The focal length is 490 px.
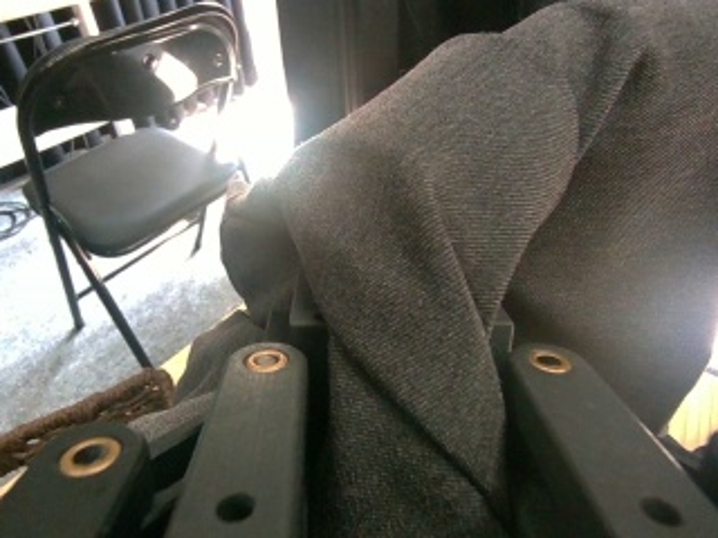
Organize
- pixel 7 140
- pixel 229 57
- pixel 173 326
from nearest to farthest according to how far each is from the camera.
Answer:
pixel 229 57 → pixel 173 326 → pixel 7 140

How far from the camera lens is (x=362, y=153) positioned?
8.1 cm

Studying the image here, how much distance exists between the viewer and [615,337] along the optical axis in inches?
4.11

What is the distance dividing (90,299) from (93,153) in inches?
18.48

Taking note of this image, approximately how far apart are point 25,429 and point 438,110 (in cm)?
29.7

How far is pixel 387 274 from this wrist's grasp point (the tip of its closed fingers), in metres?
0.039

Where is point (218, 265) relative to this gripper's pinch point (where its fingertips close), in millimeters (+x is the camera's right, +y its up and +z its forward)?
(-425, 18, 1326)

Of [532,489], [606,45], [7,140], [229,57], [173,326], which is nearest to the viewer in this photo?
[532,489]

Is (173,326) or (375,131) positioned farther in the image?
(173,326)

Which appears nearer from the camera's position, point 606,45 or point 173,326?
point 606,45

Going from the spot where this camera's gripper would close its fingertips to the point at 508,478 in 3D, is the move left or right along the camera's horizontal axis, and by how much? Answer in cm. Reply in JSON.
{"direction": "right", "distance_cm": 1.7}

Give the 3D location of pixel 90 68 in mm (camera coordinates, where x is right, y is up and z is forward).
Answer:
(-397, 297, 697)

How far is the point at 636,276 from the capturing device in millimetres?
102

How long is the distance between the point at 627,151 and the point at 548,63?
2.3cm

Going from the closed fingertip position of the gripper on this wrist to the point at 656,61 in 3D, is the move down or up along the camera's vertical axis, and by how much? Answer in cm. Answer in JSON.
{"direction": "up", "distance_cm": 4.5}

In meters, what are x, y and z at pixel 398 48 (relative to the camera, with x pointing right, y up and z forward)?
(0.114, 0.656, 1.449)

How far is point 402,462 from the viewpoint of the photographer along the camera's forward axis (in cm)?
6.9

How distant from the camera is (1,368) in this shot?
1177mm

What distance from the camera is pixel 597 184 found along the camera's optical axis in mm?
96

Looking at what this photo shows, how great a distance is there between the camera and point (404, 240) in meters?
0.076

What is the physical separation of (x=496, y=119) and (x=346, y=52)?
1.328 meters

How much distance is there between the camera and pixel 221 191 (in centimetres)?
102.3

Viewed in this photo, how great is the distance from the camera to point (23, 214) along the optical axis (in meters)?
1.660

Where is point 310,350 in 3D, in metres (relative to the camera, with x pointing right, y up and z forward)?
(-0.008, -0.014, 0.080)

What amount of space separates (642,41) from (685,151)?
0.022m

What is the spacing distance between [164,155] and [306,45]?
1.612ft

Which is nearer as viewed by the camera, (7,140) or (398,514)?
(398,514)
